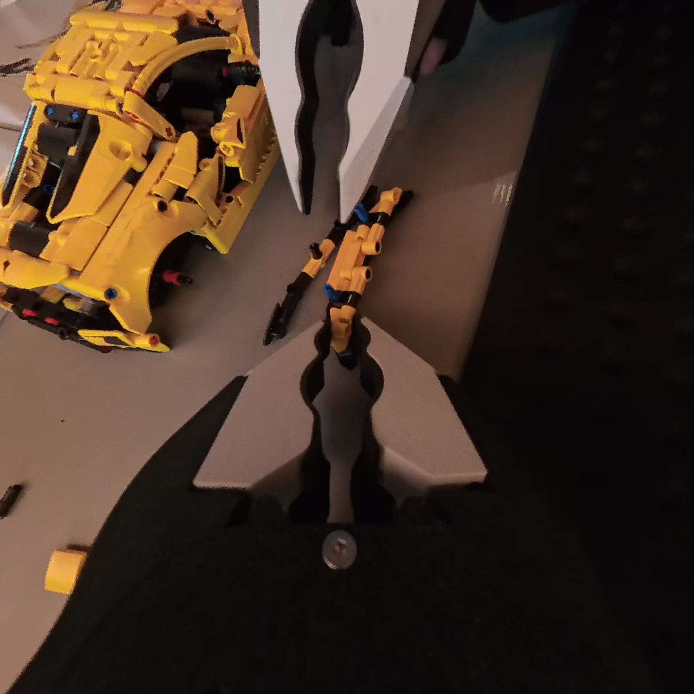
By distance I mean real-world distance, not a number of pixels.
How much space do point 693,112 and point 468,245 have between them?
12.0cm

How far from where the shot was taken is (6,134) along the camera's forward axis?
0.219m

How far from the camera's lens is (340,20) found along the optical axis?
5.34 inches

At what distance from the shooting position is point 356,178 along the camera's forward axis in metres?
0.142

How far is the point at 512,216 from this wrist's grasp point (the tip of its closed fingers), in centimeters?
10.4

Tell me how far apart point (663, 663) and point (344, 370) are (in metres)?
0.145

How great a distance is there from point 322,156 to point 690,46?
8.07 inches

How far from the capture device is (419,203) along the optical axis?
174 millimetres

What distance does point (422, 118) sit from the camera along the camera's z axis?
192 mm

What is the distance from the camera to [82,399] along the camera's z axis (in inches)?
6.53

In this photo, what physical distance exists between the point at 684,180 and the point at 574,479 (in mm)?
147

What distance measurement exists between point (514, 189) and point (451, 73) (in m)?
0.104

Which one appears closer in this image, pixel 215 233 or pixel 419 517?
pixel 419 517

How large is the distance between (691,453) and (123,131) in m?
0.266

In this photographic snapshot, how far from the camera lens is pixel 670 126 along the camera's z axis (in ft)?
0.469

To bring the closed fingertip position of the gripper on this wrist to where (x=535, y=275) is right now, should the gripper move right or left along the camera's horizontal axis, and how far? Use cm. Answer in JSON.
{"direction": "right", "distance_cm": 8.6}

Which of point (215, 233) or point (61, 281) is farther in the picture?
point (215, 233)

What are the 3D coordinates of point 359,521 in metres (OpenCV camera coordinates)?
(0.005, 0.078, 0.131)

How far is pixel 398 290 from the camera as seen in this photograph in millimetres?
160

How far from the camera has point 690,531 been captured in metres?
0.098

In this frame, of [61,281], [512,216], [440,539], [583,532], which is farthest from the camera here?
[512,216]

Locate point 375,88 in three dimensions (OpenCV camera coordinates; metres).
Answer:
(0.012, -0.107, 0.120)

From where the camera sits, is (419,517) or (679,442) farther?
(679,442)

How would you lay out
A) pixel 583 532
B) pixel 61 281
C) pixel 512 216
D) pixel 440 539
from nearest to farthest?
pixel 440 539
pixel 583 532
pixel 61 281
pixel 512 216

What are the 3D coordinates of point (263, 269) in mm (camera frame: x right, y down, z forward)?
(-50, -47, 175)

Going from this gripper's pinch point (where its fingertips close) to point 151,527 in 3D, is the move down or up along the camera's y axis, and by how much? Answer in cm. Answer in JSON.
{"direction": "down", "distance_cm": 4.9}

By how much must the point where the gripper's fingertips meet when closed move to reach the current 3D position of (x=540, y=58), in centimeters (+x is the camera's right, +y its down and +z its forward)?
(12.8, -17.7, 4.0)
